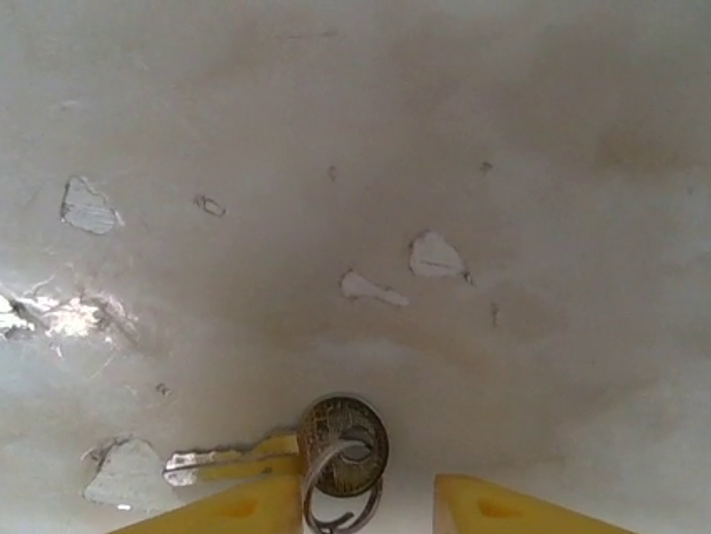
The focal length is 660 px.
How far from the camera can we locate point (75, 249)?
0.089 meters

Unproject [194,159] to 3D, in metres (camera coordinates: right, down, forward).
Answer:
(-0.021, -0.014, 0.086)

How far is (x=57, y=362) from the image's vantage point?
0.094 meters

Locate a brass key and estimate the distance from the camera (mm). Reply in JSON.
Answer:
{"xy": [351, 449], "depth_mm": 99}

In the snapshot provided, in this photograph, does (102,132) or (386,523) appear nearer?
(102,132)

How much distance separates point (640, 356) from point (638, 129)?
3.5 centimetres

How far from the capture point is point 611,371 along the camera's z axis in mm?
101

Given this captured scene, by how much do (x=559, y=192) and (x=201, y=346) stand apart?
55 millimetres

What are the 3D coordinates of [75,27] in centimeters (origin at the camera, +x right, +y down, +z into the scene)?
(-3.4, -2.9, 8.0)

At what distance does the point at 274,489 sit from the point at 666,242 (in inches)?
2.57

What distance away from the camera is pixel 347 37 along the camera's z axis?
83 mm

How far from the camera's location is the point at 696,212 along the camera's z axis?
0.094 metres

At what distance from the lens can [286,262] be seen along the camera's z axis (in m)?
0.092

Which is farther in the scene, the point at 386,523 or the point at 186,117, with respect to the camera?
the point at 386,523

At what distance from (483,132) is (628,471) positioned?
0.062 meters

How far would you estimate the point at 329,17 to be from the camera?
0.082 meters

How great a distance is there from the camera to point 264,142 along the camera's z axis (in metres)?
0.086
